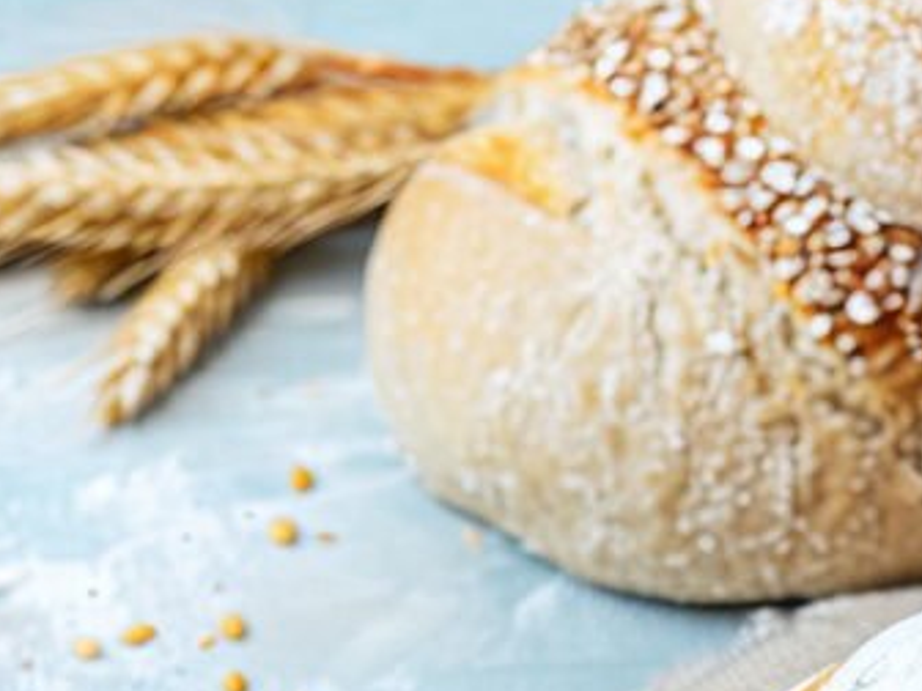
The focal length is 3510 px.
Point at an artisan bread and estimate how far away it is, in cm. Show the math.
Location: (665, 335)
Opposite edges: (467, 138), (906, 577)
Apparent span = √((906 − 467)² + (577 − 138)²) = 621 px
True span ≈ 15.1 cm
Depth = focal length × true span / apparent span = 3510 × 15.1 / 621 = 85.3 cm
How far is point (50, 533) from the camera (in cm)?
91.6
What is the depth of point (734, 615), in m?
0.873
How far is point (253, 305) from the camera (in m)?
1.054
